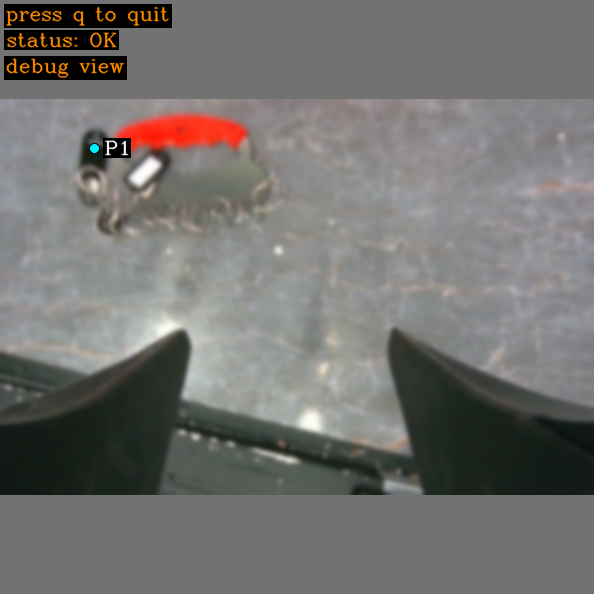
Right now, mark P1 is 29 centimetres from the gripper tips.
